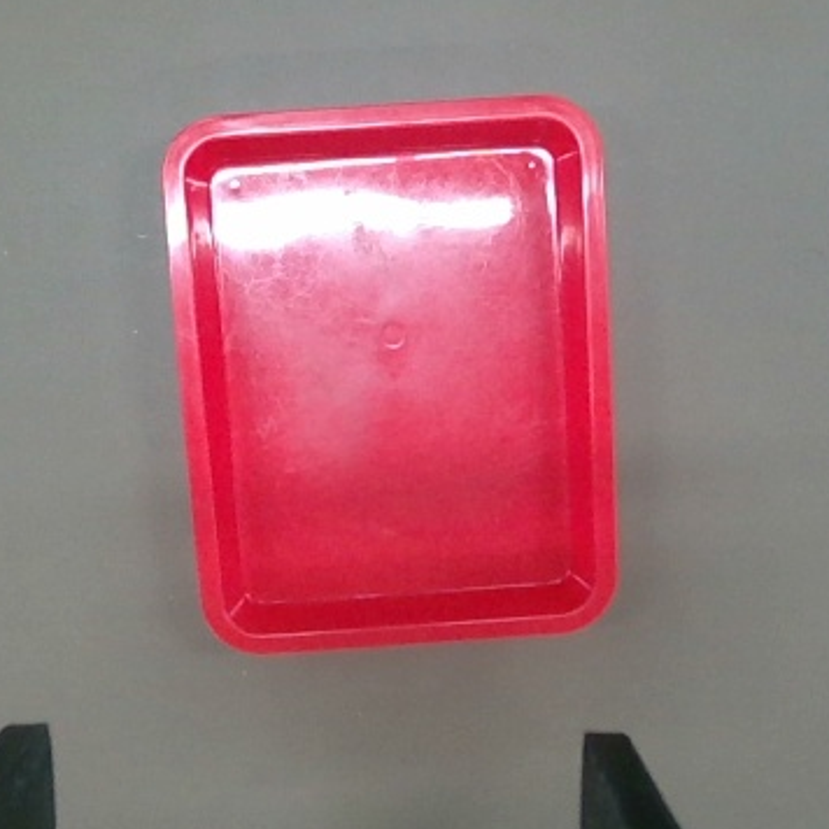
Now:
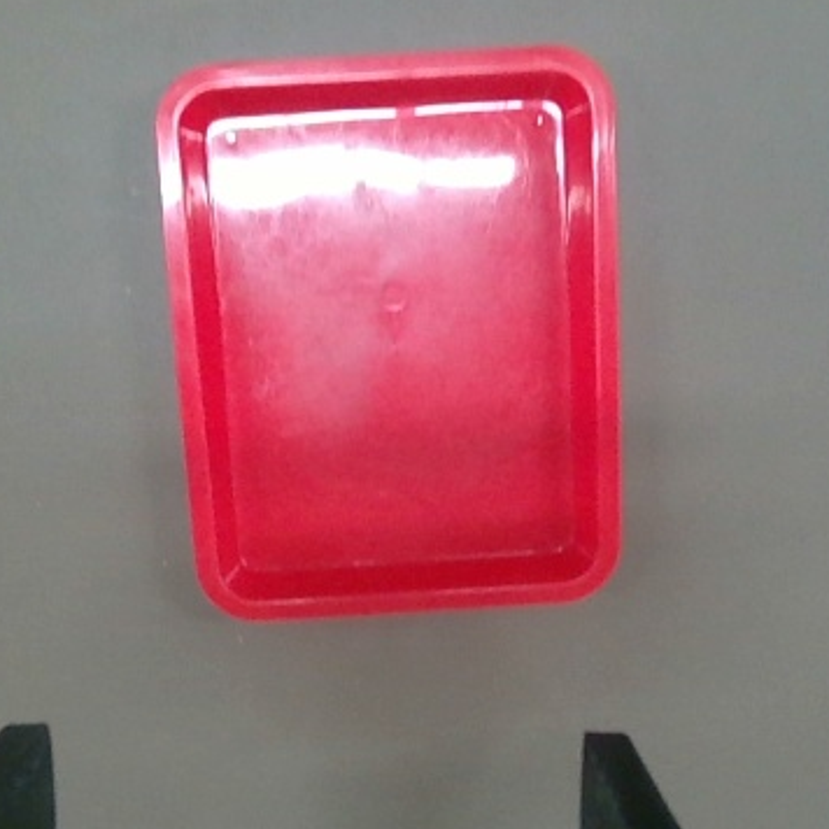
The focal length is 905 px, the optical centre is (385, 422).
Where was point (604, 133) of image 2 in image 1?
[593, 177]
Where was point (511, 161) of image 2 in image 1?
[504, 204]
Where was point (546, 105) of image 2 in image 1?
[537, 151]
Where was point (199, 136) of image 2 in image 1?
[203, 183]
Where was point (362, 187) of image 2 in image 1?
[360, 230]
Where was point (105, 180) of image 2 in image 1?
[114, 226]
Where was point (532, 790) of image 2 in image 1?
[535, 822]
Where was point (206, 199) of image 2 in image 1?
[210, 242]
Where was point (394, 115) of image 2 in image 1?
[392, 161]
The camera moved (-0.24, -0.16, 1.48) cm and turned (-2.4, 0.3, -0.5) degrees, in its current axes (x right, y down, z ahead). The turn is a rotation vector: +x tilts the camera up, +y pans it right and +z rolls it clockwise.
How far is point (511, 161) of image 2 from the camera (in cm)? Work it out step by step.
Same point in image 1: (504, 204)
Lens distortion: small
Without the rotation = (504, 204) rotated by (2.4, -0.3, 0.5) degrees = (503, 165)
Parallax in x = 503 − 511 = -8 px, too small to triangulate
Estimated depth ≈ 54.9 cm
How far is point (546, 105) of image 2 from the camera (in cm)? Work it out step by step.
Same point in image 1: (537, 151)
Lens distortion: small
Without the rotation = (537, 151) rotated by (2.4, -0.3, 0.5) degrees = (537, 111)
Parallax in x = 537 − 546 = -9 px, too small to triangulate
Estimated depth ≈ 54.2 cm
